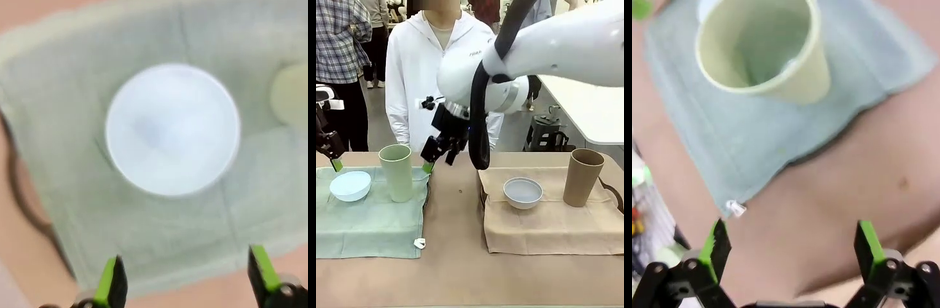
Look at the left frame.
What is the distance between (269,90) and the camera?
26.6 centimetres

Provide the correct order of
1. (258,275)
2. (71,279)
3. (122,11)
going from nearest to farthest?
(258,275) → (122,11) → (71,279)

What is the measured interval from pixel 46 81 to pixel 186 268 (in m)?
0.268

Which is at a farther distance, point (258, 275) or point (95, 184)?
point (95, 184)

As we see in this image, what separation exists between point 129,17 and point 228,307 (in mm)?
410

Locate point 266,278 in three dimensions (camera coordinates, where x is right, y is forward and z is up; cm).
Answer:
(4.9, 9.8, -5.3)

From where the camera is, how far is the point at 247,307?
356mm

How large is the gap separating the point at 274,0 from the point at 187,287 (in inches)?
14.55

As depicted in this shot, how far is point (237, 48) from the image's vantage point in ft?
0.843

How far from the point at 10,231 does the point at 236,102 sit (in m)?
0.302

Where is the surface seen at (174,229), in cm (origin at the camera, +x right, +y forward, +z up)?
(2.3, 29.3, -8.7)

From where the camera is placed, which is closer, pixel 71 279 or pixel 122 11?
pixel 122 11

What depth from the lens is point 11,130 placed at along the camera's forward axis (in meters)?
0.252

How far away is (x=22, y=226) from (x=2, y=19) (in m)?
0.235

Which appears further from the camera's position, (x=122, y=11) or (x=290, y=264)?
(x=290, y=264)

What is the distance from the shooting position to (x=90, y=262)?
11.63 inches

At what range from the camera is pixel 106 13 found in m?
0.234

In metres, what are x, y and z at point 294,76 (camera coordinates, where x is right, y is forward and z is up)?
(0.128, 0.213, 0.073)

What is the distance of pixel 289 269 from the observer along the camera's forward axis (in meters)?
0.320

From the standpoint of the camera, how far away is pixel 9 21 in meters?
0.224

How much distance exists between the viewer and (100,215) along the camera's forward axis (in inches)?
11.28

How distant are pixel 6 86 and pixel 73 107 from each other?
78mm

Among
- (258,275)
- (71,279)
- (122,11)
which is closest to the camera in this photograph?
(258,275)
